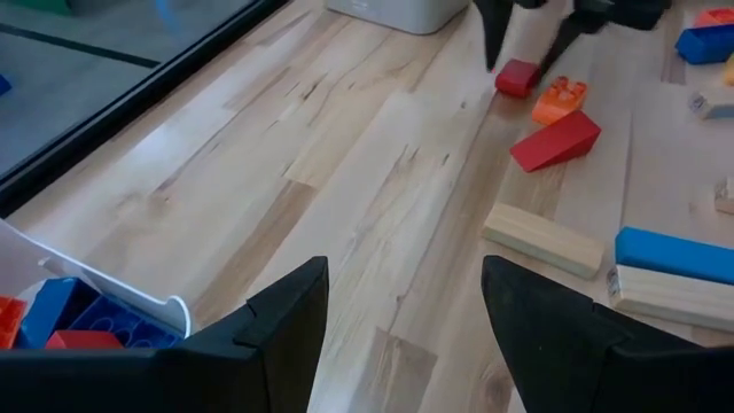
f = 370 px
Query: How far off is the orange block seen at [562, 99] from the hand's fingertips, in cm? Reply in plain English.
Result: The gap from the gripper tips to the orange block seen at [562, 99] is around 29.3cm.
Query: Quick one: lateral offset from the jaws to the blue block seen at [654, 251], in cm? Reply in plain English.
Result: Lining my fingers up with the blue block seen at [654, 251] takes a sideways move of 17.1cm to the right.
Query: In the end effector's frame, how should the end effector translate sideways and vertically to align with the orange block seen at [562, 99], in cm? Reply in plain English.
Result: Aligning the claw with the orange block seen at [562, 99] in the end effector's frame takes 15.8cm to the right and 3.6cm up.
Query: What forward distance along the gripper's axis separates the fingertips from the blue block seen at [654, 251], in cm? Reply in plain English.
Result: Projected onto the approach axis, the distance from the fingertips to the blue block seen at [654, 251] comes to 11.6cm.
